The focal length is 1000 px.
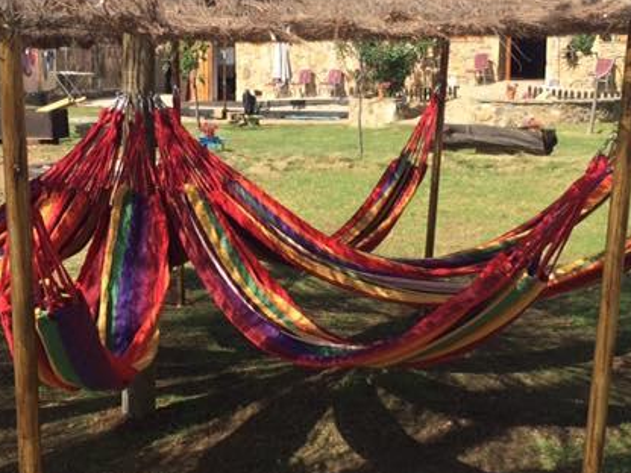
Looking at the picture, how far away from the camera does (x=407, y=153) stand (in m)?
4.56

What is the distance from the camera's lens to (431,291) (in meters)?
3.31

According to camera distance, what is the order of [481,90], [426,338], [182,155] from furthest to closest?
1. [481,90]
2. [182,155]
3. [426,338]

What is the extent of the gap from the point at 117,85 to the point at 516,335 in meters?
2.34

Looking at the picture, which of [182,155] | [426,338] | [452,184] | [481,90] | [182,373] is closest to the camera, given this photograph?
[426,338]

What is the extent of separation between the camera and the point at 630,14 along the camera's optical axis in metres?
2.43

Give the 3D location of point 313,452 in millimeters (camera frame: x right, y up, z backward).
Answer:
(-9, -782, -3630)

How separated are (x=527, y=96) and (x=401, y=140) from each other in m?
3.46

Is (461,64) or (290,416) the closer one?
(290,416)

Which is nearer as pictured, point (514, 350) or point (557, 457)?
point (557, 457)

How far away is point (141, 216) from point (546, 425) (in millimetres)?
1730

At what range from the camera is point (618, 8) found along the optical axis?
97.5 inches

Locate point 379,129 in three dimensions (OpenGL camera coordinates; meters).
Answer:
(0.94, 1.56, -14.48)

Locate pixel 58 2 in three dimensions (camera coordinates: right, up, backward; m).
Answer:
(-0.59, 0.54, -2.28)

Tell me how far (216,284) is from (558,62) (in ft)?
45.9

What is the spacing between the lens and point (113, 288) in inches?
130

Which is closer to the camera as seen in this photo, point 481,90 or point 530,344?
point 530,344

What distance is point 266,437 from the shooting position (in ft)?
12.2

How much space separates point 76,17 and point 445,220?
5874 mm

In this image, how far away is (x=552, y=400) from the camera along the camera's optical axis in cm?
407

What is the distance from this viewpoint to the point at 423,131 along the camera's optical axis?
4665mm

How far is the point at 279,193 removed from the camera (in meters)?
9.12

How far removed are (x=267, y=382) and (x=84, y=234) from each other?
106cm
